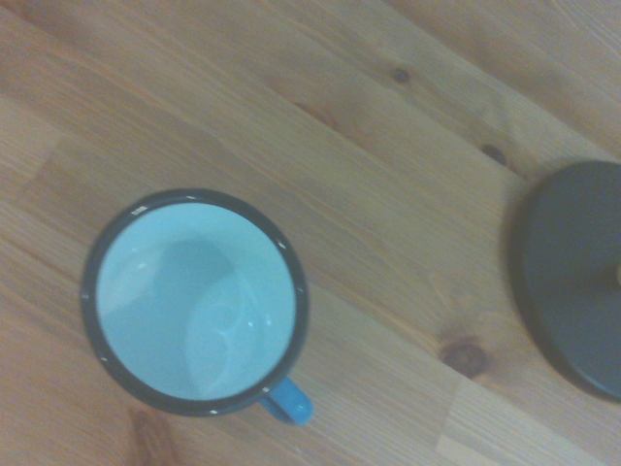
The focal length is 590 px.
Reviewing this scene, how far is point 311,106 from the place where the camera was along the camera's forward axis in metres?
0.35

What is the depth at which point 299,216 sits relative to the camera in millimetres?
333

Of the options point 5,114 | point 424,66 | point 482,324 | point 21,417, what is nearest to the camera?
point 21,417

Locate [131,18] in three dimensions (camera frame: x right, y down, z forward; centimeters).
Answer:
(-10.0, -12.0, 33.2)

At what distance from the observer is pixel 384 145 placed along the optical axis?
35.8 cm

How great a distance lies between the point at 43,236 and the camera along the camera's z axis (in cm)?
29.5

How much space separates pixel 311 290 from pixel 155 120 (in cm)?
12.7

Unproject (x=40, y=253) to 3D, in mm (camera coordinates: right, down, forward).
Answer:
(-134, 10, 293)

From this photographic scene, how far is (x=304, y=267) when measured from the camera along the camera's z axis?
0.33 metres

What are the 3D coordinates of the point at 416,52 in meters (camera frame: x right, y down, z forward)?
(0.068, -0.116, 0.380)

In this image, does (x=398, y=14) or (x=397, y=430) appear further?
(x=398, y=14)

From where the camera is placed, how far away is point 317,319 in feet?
1.06

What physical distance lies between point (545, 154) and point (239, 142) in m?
0.20

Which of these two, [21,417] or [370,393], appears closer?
[21,417]

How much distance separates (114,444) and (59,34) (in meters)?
0.21

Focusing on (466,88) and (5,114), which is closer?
(5,114)

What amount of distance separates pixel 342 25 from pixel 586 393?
10.68 inches

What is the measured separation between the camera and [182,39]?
0.34 metres

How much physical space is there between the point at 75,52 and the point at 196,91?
6.6cm

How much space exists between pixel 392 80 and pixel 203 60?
0.12m

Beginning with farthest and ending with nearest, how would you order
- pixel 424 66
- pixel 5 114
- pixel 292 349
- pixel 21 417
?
pixel 424 66
pixel 5 114
pixel 21 417
pixel 292 349

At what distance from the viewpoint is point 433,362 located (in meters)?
0.34

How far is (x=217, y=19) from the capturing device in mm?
347
